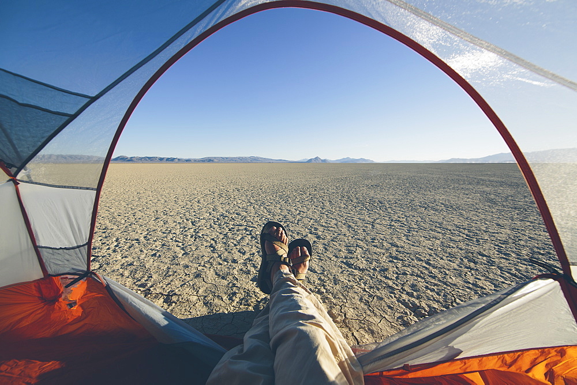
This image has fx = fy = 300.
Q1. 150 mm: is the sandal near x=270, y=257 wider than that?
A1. no

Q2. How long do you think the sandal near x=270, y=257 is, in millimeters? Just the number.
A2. 260

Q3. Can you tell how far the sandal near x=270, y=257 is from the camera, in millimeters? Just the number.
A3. 1070

